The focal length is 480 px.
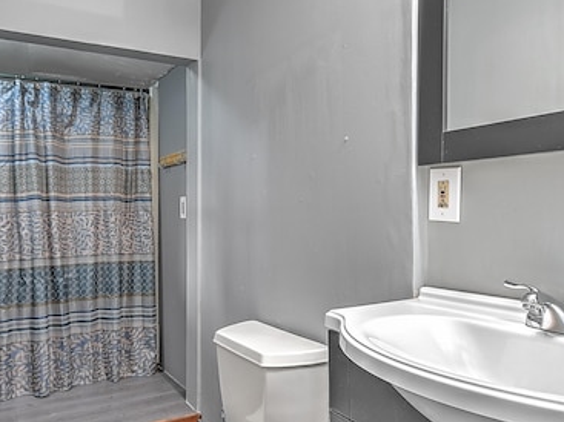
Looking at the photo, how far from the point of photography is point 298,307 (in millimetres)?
1646

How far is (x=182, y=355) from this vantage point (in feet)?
9.26

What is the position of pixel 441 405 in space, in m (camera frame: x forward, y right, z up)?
(0.68, 0.22, -0.27)

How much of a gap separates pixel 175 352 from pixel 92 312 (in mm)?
604

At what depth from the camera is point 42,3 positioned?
1.98 m

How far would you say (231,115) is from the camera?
2.09 meters

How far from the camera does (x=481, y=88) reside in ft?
3.81

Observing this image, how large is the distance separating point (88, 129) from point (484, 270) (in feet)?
8.66

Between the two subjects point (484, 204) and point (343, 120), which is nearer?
point (484, 204)

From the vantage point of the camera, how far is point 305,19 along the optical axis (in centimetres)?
162

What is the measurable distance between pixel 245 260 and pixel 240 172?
0.37 meters

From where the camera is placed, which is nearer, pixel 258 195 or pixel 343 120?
pixel 343 120

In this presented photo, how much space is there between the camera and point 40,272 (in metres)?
2.82

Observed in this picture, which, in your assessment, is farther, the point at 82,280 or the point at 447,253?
the point at 82,280

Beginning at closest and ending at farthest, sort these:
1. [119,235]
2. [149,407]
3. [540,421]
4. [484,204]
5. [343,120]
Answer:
[540,421] < [484,204] < [343,120] < [149,407] < [119,235]

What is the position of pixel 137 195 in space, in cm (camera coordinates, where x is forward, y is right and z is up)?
(314, -98, 10)

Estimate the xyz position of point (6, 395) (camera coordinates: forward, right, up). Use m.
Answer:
(2.64, -1.60, -1.07)

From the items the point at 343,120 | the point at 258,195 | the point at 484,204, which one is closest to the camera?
the point at 484,204

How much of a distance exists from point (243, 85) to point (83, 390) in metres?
2.09

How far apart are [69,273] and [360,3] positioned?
2.41 metres

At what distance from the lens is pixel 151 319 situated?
123 inches

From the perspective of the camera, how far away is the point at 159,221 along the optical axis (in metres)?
3.23

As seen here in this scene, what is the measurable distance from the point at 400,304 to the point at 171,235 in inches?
81.5
